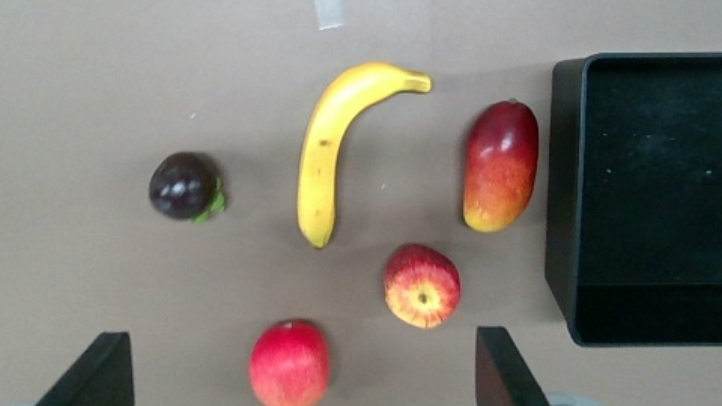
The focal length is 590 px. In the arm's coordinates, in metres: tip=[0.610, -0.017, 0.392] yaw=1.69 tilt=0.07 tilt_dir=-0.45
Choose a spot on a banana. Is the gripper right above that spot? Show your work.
Banana: pixel (322, 146)
Where the gripper would land: (349, 126)
Error right in the picture ≈ -0.024 m
Error up in the picture ≈ -0.011 m
Picture right, in the arm's axes = (cos(yaw), sin(yaw)) = (cos(1.69), sin(1.69)) = (-0.119, 0.993)
Picture up, in the arm's axes = (-sin(yaw), cos(yaw)) = (-0.993, -0.119)
Move = error right × picture right + error up × picture up = -0.024 × (-0.119, 0.993) + (-0.011) × (-0.993, -0.119) = (0.014, -0.023) m
Target = tip + move = (0.610, -0.017) + (0.014, -0.023) = (0.624, -0.040) m
Distance to move = √(0.014² + (-0.023)²) = 0.027 m
Lined up (within 0.02 m)? 0.027 ≥ 0.02, so no
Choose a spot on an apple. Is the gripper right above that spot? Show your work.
Apple: pixel (424, 286)
Where the gripper would land: (349, 126)
Error right in the picture ≈ 0.066 m
Error up in the picture ≈ -0.133 m
Picture right, in the arm's axes = (cos(yaw), sin(yaw)) = (cos(1.69), sin(1.69)) = (-0.119, 0.993)
Picture up, in the arm's axes = (-sin(yaw), cos(yaw)) = (-0.993, -0.119)
Move = error right × picture right + error up × picture up = 0.066 × (-0.119, 0.993) + (-0.133) × (-0.993, -0.119) = (0.124, 0.081) m
Target = tip + move = (0.610, -0.017) + (0.124, 0.081) = (0.734, 0.064) m
Distance to move = √(0.124² + 0.081²) = 0.148 m
Lined up (within 0.02 m)? 0.148 ≥ 0.02, so no
